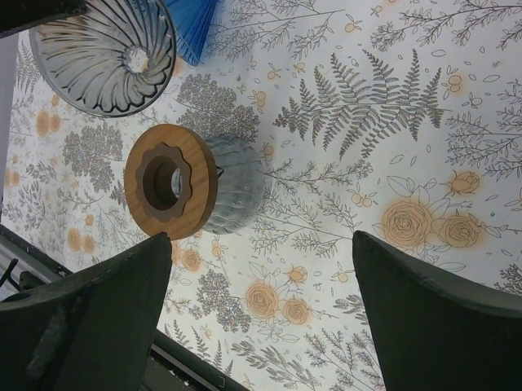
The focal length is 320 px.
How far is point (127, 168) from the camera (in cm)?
29.1
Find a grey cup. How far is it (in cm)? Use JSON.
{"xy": [232, 182], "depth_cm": 29.5}
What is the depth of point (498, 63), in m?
0.243
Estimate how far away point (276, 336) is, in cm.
34.5
